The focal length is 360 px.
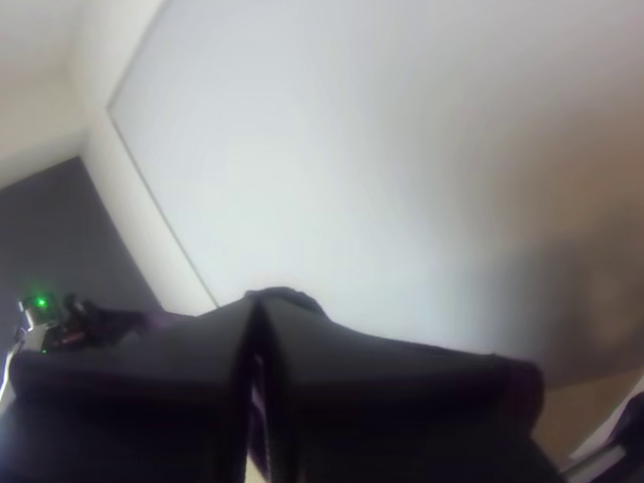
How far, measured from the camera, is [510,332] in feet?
2.350

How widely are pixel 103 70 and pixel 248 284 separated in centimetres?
99.8

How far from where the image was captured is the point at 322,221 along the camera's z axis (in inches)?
34.46

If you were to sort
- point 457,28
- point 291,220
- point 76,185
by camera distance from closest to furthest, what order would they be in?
point 457,28 < point 291,220 < point 76,185

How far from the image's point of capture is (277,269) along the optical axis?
1.063 meters

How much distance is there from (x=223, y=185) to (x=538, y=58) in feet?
2.860

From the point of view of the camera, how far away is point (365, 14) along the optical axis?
569mm

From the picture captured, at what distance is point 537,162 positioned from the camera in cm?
54.1

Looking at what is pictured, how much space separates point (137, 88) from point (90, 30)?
0.398 m

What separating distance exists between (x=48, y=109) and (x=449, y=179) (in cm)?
160.4

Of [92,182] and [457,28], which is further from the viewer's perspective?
[92,182]

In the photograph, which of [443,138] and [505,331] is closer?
[443,138]

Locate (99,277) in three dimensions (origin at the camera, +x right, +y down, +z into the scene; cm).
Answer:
(-112.0, 20.8, 155.9)

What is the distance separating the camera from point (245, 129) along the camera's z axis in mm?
863

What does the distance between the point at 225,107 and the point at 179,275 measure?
88.4 centimetres

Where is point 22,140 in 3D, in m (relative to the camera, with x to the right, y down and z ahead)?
(-1.255, -0.412, 1.071)

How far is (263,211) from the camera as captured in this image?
38.38 inches

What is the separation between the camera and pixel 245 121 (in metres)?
0.849

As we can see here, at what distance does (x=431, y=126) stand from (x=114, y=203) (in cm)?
152.4

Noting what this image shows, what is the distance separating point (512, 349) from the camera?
2.399 ft

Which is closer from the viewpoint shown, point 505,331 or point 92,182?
point 505,331

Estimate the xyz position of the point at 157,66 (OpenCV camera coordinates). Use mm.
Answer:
(-491, -535, 913)

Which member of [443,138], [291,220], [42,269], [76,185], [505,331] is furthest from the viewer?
[76,185]
